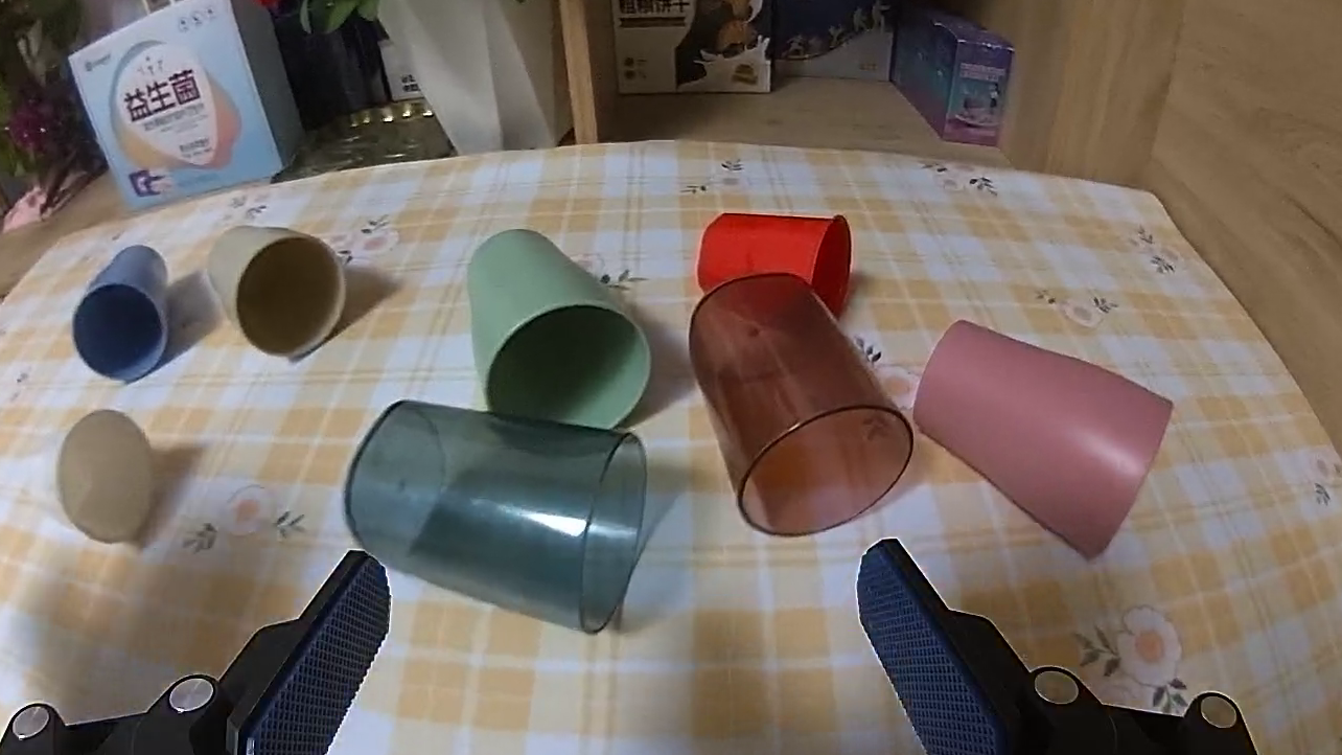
i need to know: does the blue cup at (119, 324) go farther from the camera or closer to the camera when it's moved to the teal cup at (514, 513)?
=> closer
Would carrying the teal cup at (514, 513) to the green cup at (555, 348) move it farther from the camera or closer to the camera?
=> farther
Compared with 100 millimeters, is the brown cup at (782, 390) wider?
=> nope
Suppose the fingers open to 40 millimeters. Is the teal cup at (514, 513) too wide to slip between them?
=> yep
To bring the teal cup at (514, 513) to the blue cup at (119, 324), should the robot move it toward the left or the right side of the image?
=> left
quick one: does the green cup at (555, 348) move right or left to get to the beige cup at (102, 466)?
=> left
To put the brown cup at (782, 390) where the teal cup at (514, 513) is, should it go right or left in the photo?
=> left
Moving the blue cup at (119, 324) so it sits at the brown cup at (782, 390): farther from the camera, or closer to the camera?
=> closer
